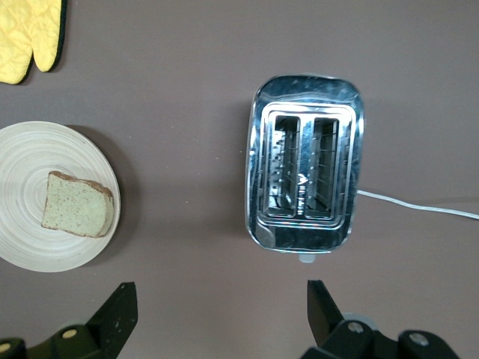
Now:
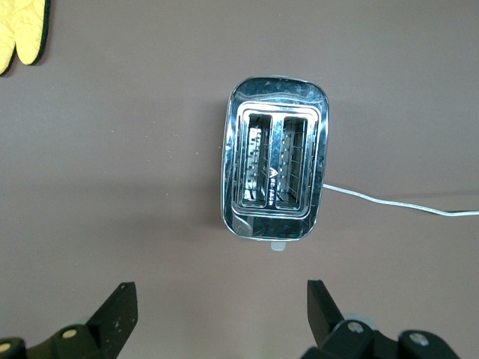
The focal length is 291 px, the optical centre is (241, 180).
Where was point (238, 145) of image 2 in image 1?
[263, 150]
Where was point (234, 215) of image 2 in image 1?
[260, 225]
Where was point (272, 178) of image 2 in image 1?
[301, 185]
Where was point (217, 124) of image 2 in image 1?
[238, 127]
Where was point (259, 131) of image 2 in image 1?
[283, 133]
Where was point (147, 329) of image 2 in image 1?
[168, 342]
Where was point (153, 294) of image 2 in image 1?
[174, 305]
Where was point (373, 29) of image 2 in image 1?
[406, 19]
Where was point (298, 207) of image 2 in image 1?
[330, 216]
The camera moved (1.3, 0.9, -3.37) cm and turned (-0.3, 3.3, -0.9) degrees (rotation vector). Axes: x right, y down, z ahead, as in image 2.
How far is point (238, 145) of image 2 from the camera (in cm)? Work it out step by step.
Match in image 1: (263, 150)
Lens distortion: small
Corrected for the turn = (263, 150) rotated by (0.3, -3.3, 0.9) degrees = (247, 149)
Disparity in x = 247 - 238 = 9 px, too small to triangulate
Estimated depth ≈ 42.8 cm
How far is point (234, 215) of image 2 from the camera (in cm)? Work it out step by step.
Match in image 1: (260, 225)
Lens distortion: small
Corrected for the turn = (260, 225) rotated by (0.3, -3.3, 0.9) degrees = (243, 224)
Disparity in x = 243 - 234 = 9 px, too small to triangulate
Estimated depth ≈ 44.0 cm
